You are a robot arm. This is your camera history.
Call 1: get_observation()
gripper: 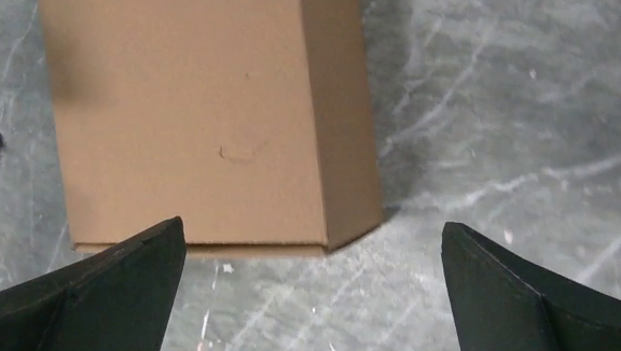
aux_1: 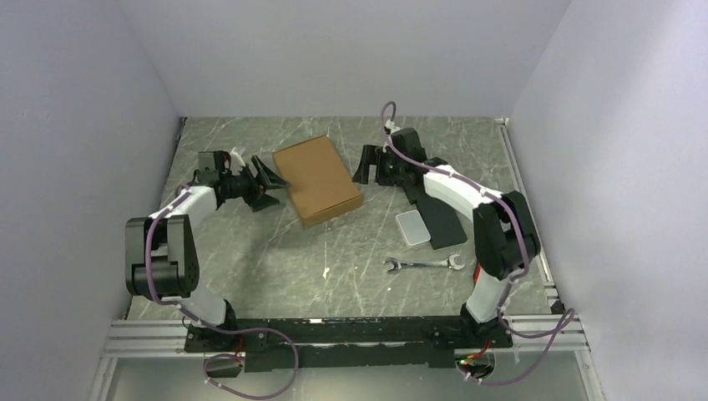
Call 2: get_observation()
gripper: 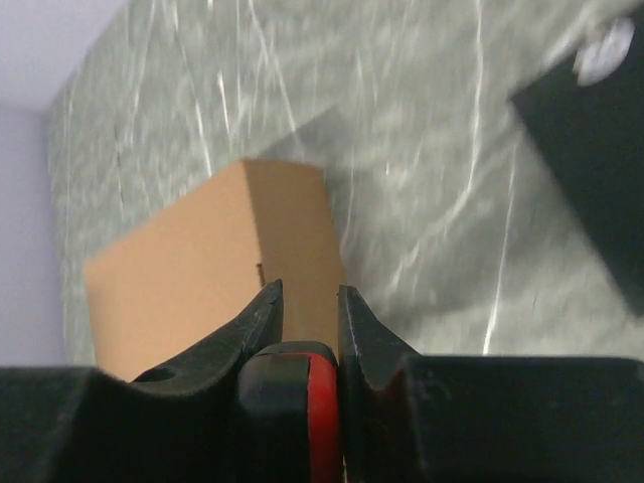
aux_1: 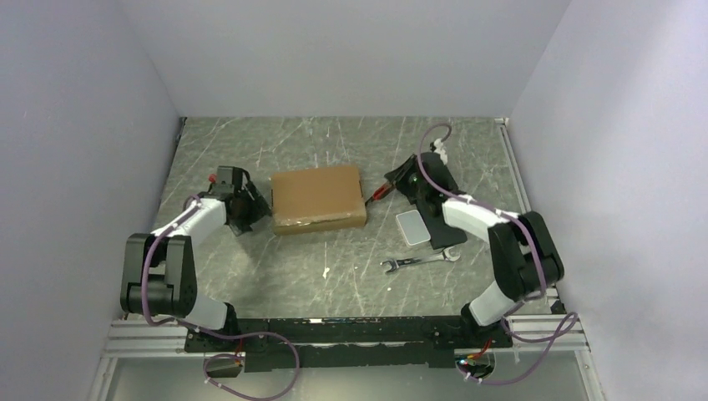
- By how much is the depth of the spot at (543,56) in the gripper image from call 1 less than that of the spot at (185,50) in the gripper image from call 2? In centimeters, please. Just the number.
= 20.5
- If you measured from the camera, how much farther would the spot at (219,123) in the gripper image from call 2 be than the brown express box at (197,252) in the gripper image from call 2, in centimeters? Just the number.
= 9.3
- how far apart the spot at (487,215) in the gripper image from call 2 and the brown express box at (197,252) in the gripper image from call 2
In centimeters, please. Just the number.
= 17.2
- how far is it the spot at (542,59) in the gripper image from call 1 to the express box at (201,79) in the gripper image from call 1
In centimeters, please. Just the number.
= 15.5
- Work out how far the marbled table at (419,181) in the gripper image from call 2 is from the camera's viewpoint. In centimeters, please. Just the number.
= 23.7
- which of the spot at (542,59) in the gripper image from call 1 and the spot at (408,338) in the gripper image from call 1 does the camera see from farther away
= spot at (408,338) in the gripper image from call 1
